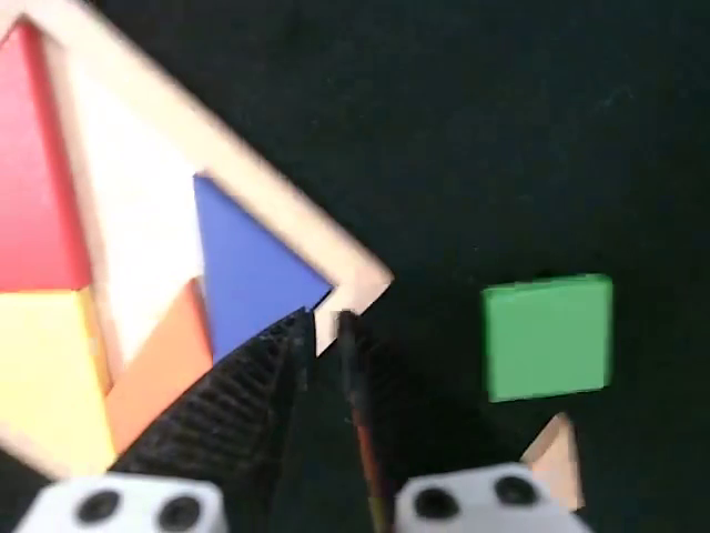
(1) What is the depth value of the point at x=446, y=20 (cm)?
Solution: 12.8
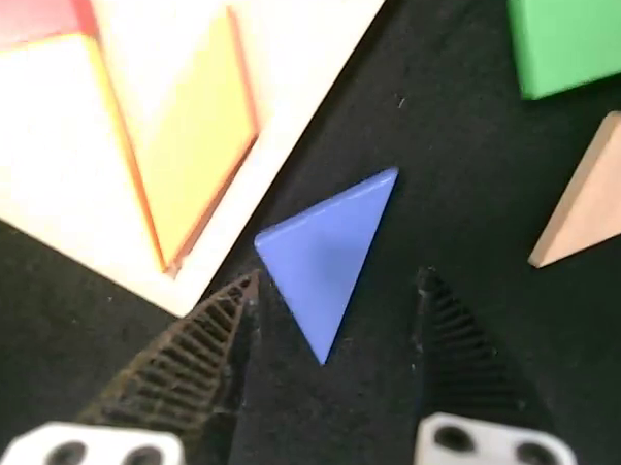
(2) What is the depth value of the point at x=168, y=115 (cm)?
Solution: 13.7
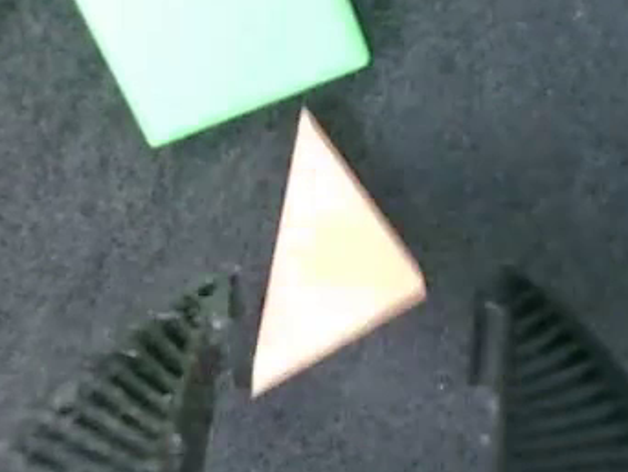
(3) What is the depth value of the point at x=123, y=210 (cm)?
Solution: 13.9
